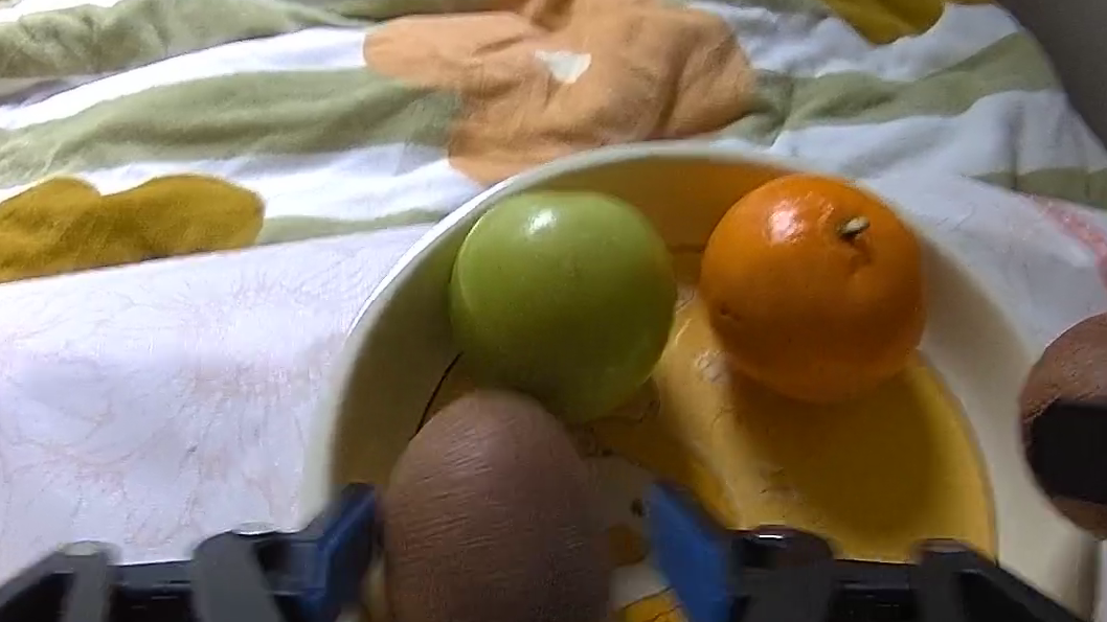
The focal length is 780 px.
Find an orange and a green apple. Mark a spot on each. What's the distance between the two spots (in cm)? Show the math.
Orange: pixel (813, 289), depth ≈ 17.4 cm
Green apple: pixel (563, 289), depth ≈ 17.4 cm
Difference in the image plane ≈ 5.9 cm
Depth difference = 17.4 - 17.4 = 0.0 cm
Total distance = sqrt(difference in the image plane^2 + depth difference^2) = sqrt(5.9^2 + 0.0^2) = 5.9 cm
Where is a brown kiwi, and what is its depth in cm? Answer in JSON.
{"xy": [493, 544], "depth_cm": 14.9}
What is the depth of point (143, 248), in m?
0.462
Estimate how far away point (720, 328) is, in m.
0.193
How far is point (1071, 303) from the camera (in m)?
0.233
